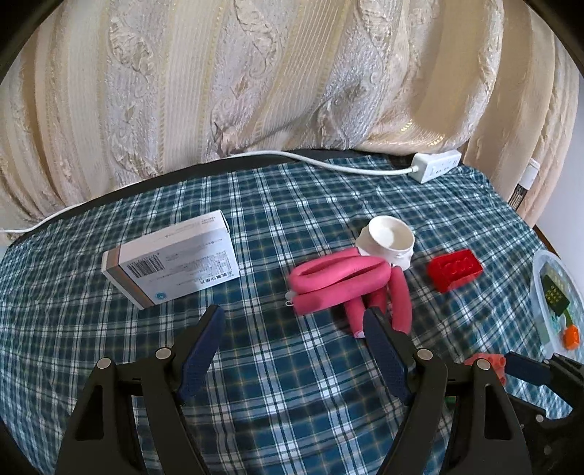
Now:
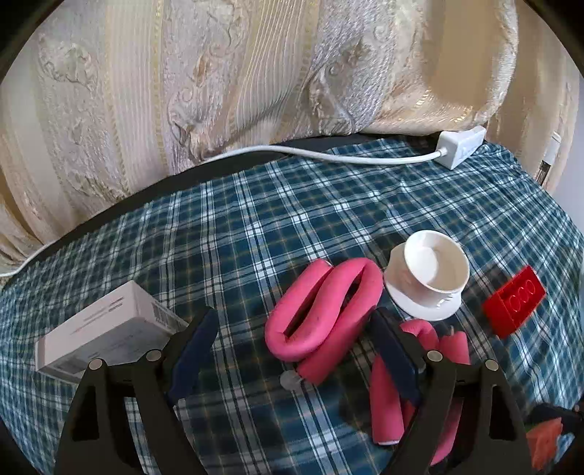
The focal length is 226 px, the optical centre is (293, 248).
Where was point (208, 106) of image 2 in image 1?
[241, 115]
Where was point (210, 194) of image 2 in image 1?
[235, 181]
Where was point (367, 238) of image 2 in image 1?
[346, 220]
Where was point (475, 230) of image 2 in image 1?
[429, 225]
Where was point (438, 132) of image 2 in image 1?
[413, 153]
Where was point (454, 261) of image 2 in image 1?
[405, 236]
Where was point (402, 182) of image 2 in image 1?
[378, 187]
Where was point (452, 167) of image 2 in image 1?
[422, 181]
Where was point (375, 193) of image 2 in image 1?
[356, 193]
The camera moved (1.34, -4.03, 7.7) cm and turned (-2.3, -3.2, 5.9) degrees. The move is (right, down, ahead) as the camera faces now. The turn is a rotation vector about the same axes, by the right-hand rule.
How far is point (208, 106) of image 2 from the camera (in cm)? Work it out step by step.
Same point in image 1: (241, 115)
Lens distortion: too large to triangulate
Estimated depth: about 19.6 cm
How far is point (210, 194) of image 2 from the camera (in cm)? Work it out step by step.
Same point in image 1: (235, 181)
Lens distortion: small
With the camera's turn undone = (235, 181) rotated by (2.3, 3.2, -5.9) degrees = (241, 178)
Parallax in x = 241 - 210 = 31 px
Pixels from centre = 241 - 293 = -52 px
Depth = (focal length * move right - pixels from centre * move ahead) / parallax = (226 * 1.34 - (-52) * 7.7) / 31 = (302.84 - (-400.4)) / 31 = 703.24 / 31 = 22.7 cm
